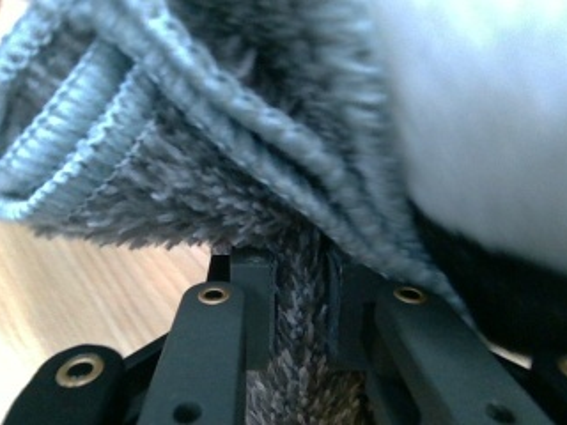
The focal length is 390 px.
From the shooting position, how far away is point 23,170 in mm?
64

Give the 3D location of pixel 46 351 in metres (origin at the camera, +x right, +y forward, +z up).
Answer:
(-0.088, 0.137, -0.052)

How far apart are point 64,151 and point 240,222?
0.036 m

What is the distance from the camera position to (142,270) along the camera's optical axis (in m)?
0.157

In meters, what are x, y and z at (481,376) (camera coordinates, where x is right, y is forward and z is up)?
(0.027, 0.054, -0.022)

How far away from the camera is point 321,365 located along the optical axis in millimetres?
85

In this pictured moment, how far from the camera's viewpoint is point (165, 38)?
0.059 metres

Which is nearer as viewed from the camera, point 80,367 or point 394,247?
point 80,367

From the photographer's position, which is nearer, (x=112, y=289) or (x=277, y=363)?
(x=277, y=363)

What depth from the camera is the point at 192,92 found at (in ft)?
0.206

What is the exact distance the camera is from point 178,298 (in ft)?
0.493

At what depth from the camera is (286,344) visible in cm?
8.2

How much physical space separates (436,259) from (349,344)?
0.024m

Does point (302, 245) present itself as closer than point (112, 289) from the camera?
Yes

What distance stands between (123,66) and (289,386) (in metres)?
0.072

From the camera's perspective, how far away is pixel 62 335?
0.140m

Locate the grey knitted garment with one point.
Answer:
(176, 167)
